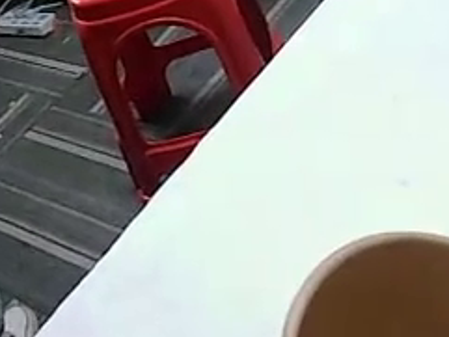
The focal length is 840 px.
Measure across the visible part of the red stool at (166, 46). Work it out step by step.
Actual size ≈ 30.7 cm
Opposite edges: (94, 73), (260, 11)
Size in the image = √((260 − 94)² + (73 − 11)²) = 177 px
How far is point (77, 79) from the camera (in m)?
1.955
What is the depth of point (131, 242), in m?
0.552
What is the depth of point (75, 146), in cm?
180.4
